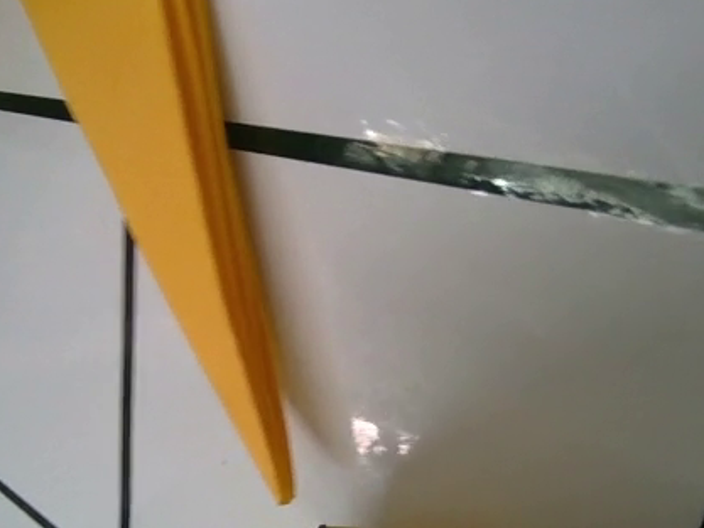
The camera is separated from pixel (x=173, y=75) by 0.101 m.
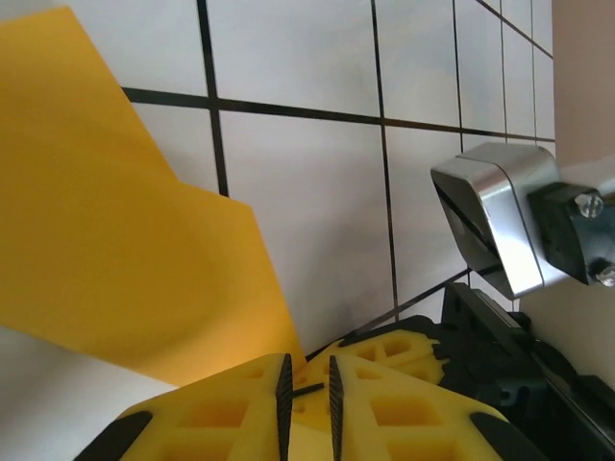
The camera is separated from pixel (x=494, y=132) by 0.313 m.
